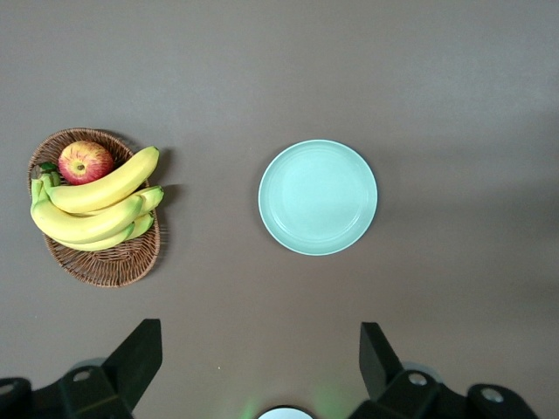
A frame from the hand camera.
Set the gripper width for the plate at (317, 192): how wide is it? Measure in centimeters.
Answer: 19.8 centimeters
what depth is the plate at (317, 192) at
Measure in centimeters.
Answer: 58.7 centimeters
